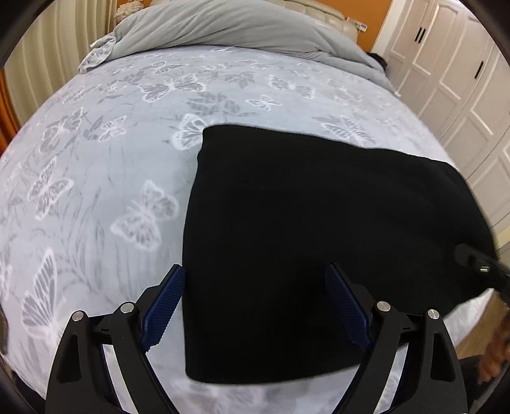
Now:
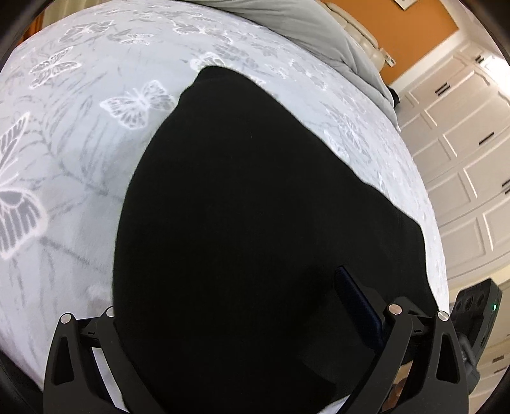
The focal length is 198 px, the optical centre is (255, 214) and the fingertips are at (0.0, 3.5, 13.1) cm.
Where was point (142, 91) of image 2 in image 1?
[142, 202]
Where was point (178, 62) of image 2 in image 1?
[160, 145]
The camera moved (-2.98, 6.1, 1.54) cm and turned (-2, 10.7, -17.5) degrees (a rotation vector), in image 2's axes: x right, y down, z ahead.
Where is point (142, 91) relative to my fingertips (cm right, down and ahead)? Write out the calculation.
Match in image 1: (142, 202)
Lens distortion: too large to triangulate
Estimated depth ~ 14.2 cm
Right of the camera ~ -11.0 cm
Down from the camera ~ -11.9 cm
From the fingertips = (right, down, depth) - fingertips = (-11.0, -11.9, 14.2) - (0.0, 3.5, 13.1) = (-11.0, -15.4, 1.1) cm
Is that point where the fingertips would close? no
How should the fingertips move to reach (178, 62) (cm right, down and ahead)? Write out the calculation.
Match in image 1: (160, 145)
Lens distortion: too large to triangulate
Estimated depth ~ 18.6 cm
Right of the camera ~ -10.2 cm
Down from the camera ~ -19.8 cm
From the fingertips = (right, down, depth) - fingertips = (-10.2, -19.8, 18.6) - (0.0, 3.5, 13.1) = (-10.2, -23.3, 5.5) cm
Is that point where the fingertips would close? no
